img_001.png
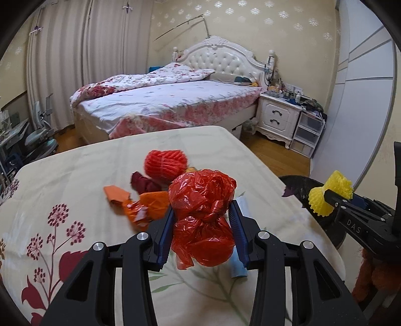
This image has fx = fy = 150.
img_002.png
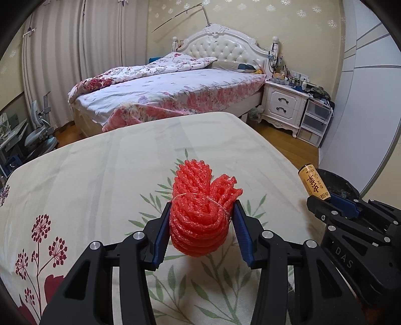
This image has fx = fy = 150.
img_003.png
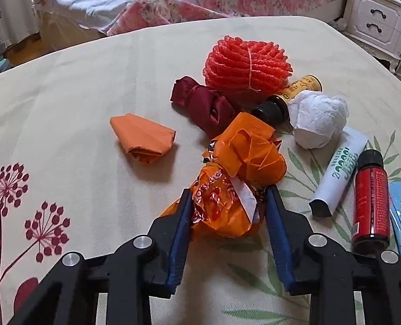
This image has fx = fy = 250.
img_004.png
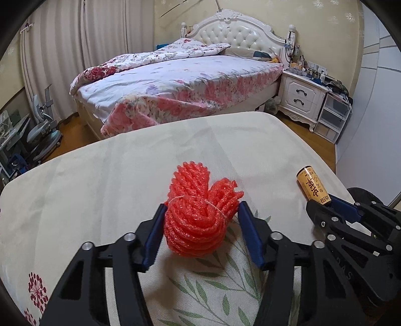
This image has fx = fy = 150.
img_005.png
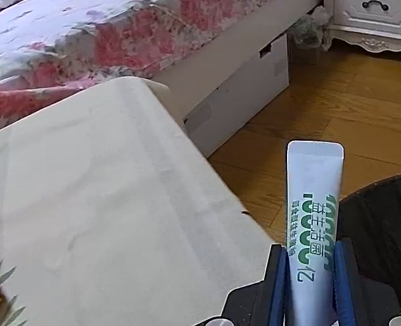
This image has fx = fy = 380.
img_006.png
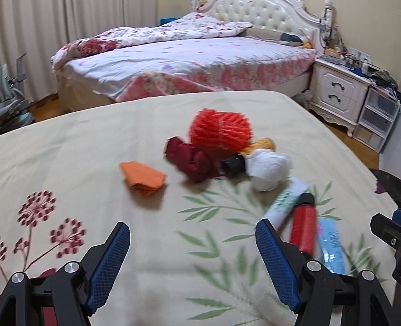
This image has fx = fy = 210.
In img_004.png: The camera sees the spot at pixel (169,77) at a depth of 0.528 m.
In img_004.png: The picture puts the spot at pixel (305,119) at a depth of 1.383 m.
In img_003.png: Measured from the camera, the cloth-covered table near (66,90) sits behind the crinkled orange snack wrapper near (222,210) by 0.133 m.
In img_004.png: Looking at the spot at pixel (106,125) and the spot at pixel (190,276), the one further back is the spot at pixel (106,125).
